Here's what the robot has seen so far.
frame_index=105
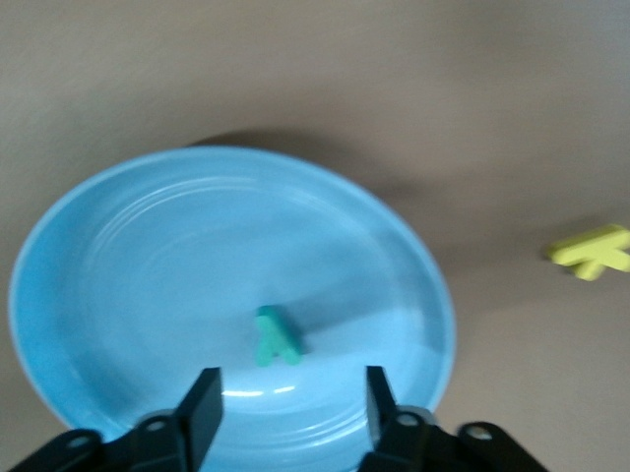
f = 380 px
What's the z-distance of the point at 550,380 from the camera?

21.3 centimeters

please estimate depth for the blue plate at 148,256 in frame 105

17.1 centimeters

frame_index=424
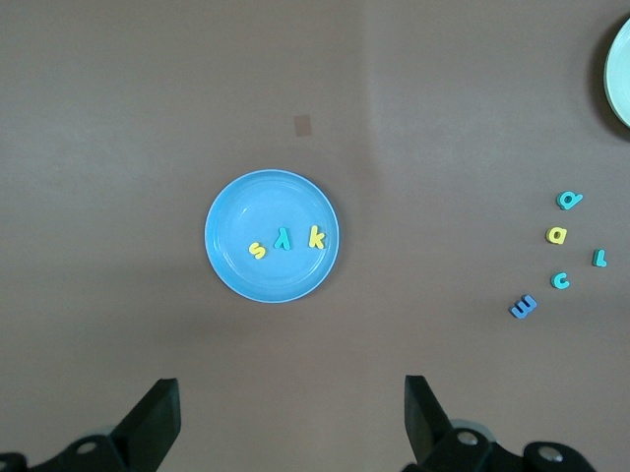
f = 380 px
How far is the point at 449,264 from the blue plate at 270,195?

29.3 centimeters

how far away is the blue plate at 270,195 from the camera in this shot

57.0 centimeters

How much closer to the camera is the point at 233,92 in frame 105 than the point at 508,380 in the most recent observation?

46.3 centimeters

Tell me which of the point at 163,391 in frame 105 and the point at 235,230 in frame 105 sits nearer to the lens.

The point at 235,230 in frame 105

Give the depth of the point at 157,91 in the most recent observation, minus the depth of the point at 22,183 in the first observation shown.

39.5 centimeters

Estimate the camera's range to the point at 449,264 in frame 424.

58.8 centimeters

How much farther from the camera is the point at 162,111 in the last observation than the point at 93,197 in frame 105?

41.5 centimeters

